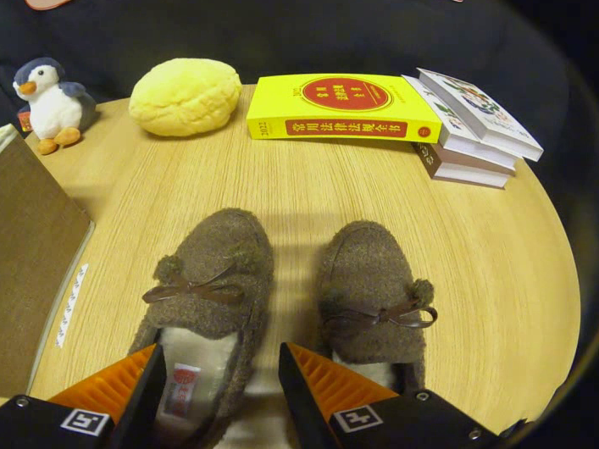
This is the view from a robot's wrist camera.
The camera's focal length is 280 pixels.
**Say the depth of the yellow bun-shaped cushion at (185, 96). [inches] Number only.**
11.8

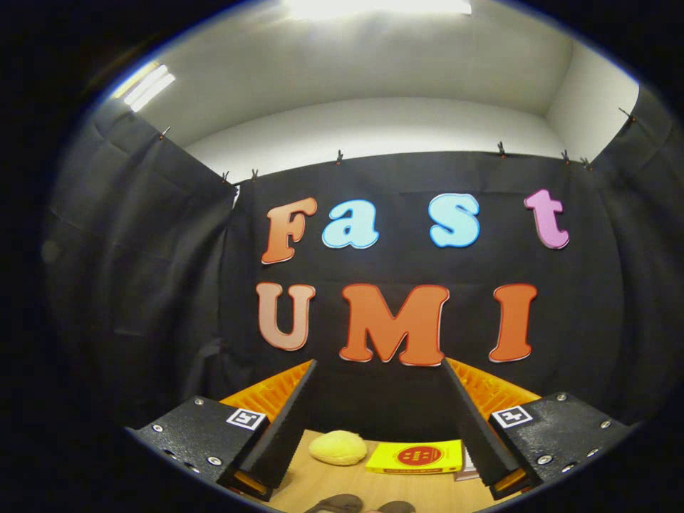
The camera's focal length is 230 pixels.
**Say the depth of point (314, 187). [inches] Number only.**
42.5

